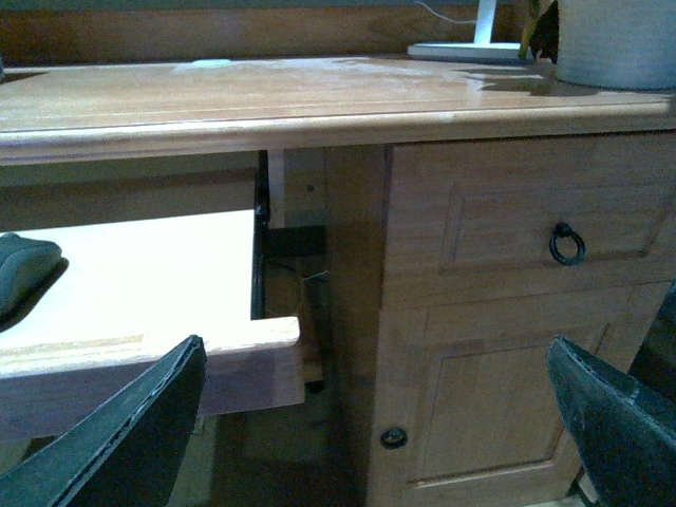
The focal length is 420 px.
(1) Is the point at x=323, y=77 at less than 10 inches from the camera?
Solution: No
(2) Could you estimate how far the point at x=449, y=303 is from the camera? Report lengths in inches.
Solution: Roughly 19.8 inches
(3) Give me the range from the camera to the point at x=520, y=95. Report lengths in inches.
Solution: Roughly 17.2 inches
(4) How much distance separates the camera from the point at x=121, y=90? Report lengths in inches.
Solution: Roughly 19.9 inches
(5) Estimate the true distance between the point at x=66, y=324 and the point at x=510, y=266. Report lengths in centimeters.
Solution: Roughly 43.3 centimeters
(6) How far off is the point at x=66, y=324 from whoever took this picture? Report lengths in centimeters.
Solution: Roughly 24.1 centimeters
